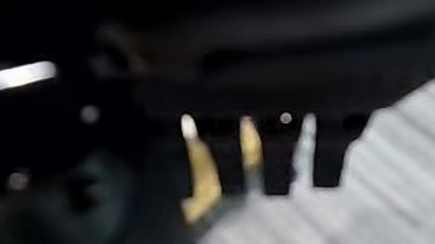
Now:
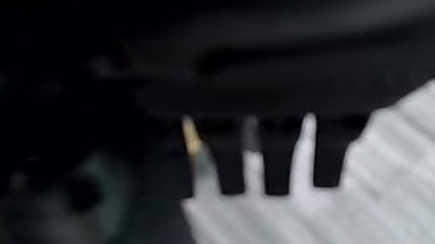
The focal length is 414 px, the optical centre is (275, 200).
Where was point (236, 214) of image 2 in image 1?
[271, 242]
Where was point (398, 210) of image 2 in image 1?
out of view
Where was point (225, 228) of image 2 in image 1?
out of view
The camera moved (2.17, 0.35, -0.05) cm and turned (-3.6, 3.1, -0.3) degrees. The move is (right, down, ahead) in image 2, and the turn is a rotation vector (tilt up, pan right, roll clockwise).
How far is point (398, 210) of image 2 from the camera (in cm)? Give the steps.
Match in image 1: out of view, so can't triangulate
Depth by eye: about 57.3 cm
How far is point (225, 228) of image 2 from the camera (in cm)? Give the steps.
Match in image 1: out of view, so can't triangulate
Depth by eye: about 62.2 cm
